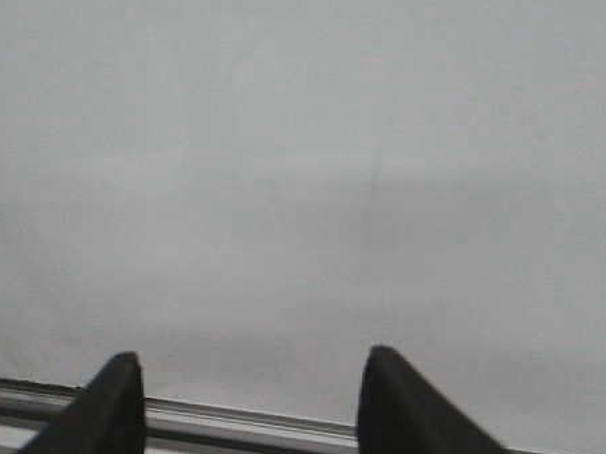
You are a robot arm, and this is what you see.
How far off is the spot at pixel (x=184, y=158) from whoever took this picture (inches)? Use a full sentence.
The camera is separated from the spot at pixel (x=184, y=158) by 9.4 inches.
Going by depth from the camera, is the spot at pixel (x=499, y=133) the nearer one relative to the spot at pixel (x=526, y=391)? True or false?
True.
Please tell me the depth of the spot at pixel (x=322, y=79) as seen from the camera. Report lengths in inches. Use a full sentence.
Measured from the camera, the spot at pixel (x=322, y=79) is 8.3 inches away.
Could you tell me how far apart the spot at pixel (x=184, y=158) and the spot at pixel (x=526, y=391) really are (inches)? Use a full sentence.
A string stretched from the spot at pixel (x=184, y=158) to the spot at pixel (x=526, y=391) would measure 6.4 inches.
camera to the spot at pixel (x=81, y=351) distance pls
Report lengths in inches. Use a full sentence.
In this image, the depth of the spot at pixel (x=81, y=351) is roughly 12.5 inches.
